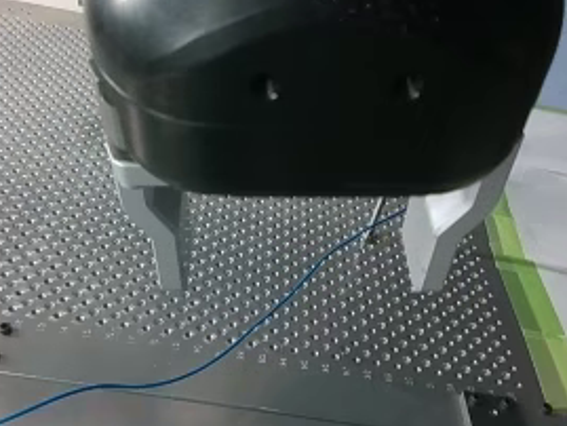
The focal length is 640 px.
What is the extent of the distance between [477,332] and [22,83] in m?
0.655

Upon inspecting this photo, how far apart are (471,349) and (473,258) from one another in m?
0.147

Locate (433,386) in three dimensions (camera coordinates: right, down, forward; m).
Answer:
(0.139, 0.162, 0.598)

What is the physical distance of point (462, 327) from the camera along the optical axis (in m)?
0.667

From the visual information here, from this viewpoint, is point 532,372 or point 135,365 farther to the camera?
point 532,372

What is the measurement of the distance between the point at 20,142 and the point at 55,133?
0.045 m

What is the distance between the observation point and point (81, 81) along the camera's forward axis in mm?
896

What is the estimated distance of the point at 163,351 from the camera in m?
0.563

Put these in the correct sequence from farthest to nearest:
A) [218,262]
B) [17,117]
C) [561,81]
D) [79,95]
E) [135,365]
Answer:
[561,81] > [79,95] > [17,117] > [218,262] > [135,365]

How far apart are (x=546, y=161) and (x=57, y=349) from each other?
777 mm

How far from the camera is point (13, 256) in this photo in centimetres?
61.4

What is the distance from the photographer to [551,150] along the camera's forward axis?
3.392ft

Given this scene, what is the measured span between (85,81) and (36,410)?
0.536 meters

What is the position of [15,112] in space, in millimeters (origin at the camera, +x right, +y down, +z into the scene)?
(-338, -126, 803)

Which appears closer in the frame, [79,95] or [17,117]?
[17,117]

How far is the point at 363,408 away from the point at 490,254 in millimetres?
303

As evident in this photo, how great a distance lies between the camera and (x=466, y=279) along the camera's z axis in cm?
73.0

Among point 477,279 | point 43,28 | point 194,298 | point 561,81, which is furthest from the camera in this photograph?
point 561,81

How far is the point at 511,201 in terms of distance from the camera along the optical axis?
885 mm

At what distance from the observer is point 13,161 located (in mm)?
727

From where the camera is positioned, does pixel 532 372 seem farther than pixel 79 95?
No

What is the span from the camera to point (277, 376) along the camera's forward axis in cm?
56.8

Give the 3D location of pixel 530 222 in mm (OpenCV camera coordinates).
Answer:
(321, 13, 855)
